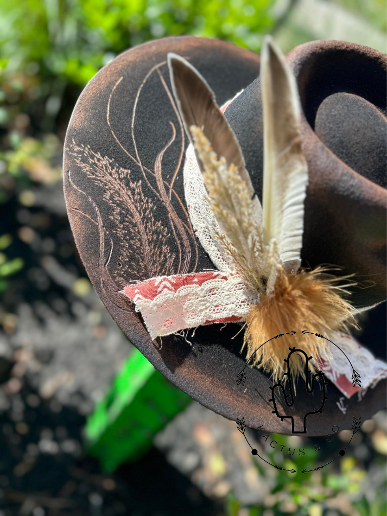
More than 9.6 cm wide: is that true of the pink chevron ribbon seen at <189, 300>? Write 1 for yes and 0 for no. 0
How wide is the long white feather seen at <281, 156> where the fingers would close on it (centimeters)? I'd say 2.4 cm.
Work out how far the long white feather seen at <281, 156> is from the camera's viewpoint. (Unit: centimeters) The long white feather seen at <281, 156> sits about 33.9 cm away.
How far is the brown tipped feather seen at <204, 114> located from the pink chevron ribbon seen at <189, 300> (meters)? Approximately 0.133 m.
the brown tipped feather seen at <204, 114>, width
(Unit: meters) I'd estimate 0.026 m.
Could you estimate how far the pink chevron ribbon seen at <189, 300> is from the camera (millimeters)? Maybe 401 mm.
